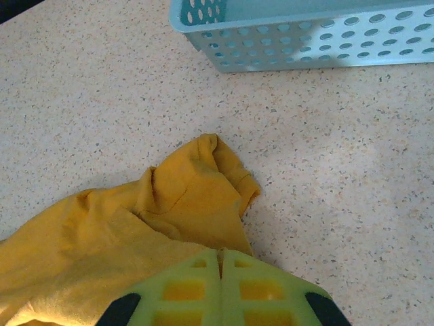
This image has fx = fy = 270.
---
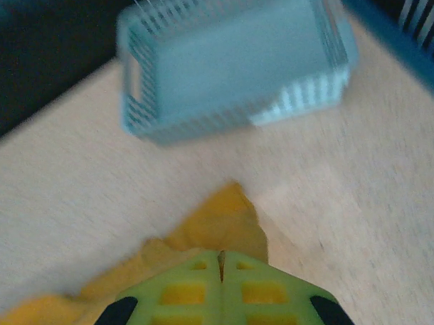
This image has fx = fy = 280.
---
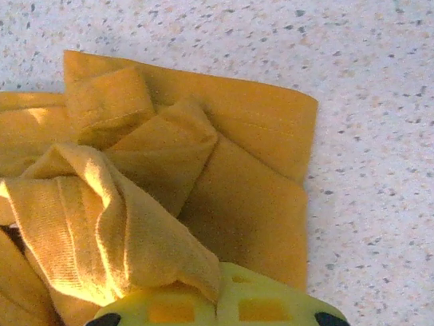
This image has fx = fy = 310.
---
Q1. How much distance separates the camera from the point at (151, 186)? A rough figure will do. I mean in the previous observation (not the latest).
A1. About 17 inches.

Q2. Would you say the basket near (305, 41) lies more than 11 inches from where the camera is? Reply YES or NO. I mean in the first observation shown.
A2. NO.

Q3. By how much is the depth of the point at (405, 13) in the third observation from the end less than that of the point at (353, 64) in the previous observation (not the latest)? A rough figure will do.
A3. 5 inches.

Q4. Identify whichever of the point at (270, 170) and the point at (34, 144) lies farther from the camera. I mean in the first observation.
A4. The point at (34, 144).

